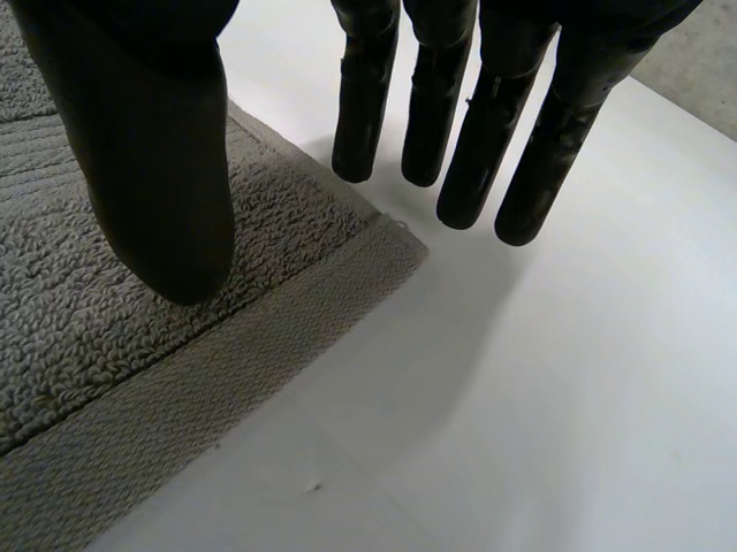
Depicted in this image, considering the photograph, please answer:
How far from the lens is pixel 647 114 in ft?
1.349

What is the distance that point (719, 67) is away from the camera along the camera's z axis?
0.444m

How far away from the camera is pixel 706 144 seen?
16.10 inches

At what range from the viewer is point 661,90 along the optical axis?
477 millimetres
